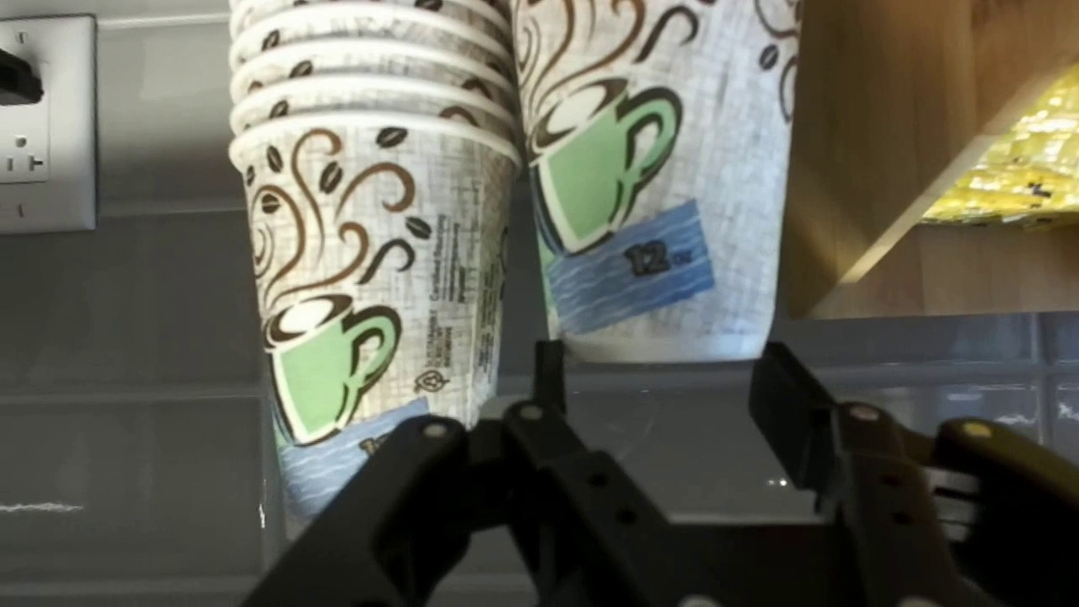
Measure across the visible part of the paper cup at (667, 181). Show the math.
Actual span ≈ 5.6 cm
Opposite edges: (531, 181), (785, 181)
Apparent span = 785 - 531 = 254 px
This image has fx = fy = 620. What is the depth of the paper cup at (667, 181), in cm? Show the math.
Distance = focal length * actual span / apparent span = 620 * 5.6 / 254 = 13.7 cm
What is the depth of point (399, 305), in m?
0.158
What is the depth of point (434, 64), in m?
0.163
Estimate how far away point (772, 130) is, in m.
0.131
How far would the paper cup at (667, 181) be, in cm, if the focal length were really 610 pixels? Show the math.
Distance = focal length * actual span / apparent span = 610 * 5.6 / 254 = 13.4 cm
